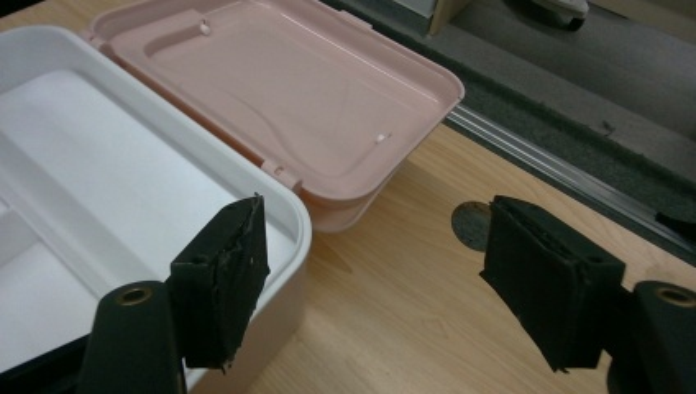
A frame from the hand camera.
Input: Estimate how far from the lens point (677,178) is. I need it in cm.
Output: 113
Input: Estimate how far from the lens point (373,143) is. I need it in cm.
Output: 23
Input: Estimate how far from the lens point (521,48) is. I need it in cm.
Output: 142
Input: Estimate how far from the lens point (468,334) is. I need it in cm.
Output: 26
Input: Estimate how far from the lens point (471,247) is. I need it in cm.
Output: 30
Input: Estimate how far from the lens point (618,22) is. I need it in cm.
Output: 156
